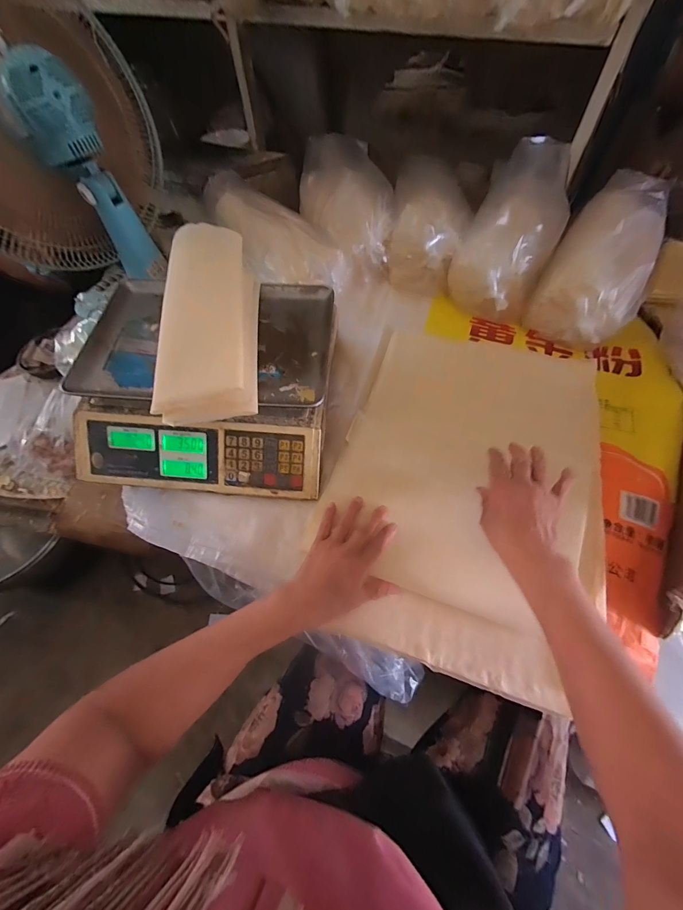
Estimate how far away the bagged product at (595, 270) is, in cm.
57.6
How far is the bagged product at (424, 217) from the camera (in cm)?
65.8
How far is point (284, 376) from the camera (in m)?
0.457
